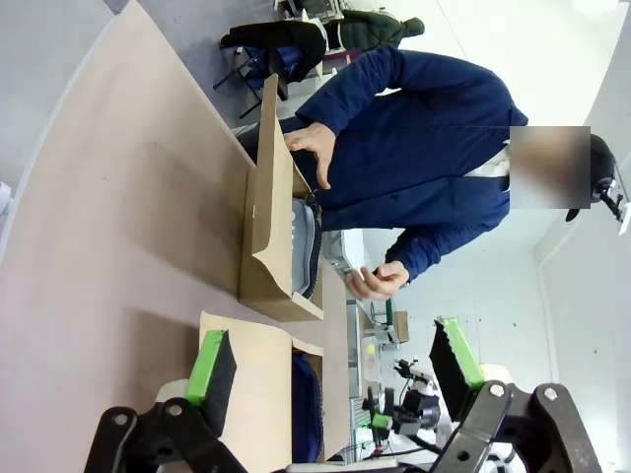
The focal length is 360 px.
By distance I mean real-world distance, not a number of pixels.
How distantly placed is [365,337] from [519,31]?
2713 millimetres

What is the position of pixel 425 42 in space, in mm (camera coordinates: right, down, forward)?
(991, -1792, 2764)

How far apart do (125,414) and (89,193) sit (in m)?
0.255

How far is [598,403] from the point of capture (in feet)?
7.061

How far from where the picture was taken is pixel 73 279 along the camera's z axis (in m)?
0.248

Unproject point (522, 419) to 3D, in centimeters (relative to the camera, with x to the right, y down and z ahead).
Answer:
(6.0, 5.2, 8.3)

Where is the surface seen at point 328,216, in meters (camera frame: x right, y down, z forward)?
(0.034, -0.064, 0.884)

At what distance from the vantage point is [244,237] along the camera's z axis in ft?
1.842

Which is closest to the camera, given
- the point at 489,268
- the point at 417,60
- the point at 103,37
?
the point at 103,37

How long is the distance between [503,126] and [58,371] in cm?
86.5

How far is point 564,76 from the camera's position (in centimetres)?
232.6

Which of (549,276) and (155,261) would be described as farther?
(549,276)

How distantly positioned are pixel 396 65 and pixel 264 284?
527 millimetres

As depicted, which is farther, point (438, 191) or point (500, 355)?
point (500, 355)

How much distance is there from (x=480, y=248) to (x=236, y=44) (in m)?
3.423

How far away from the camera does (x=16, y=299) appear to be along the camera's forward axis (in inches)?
7.50

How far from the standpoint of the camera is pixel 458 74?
676mm

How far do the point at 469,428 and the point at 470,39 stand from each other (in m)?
3.258

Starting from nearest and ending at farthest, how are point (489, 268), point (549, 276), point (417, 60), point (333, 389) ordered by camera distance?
point (417, 60)
point (333, 389)
point (549, 276)
point (489, 268)

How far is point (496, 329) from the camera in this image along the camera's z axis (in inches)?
140.13

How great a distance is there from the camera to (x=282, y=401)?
421 mm

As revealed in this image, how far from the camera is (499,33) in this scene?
2.331 meters

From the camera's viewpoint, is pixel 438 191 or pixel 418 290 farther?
pixel 418 290
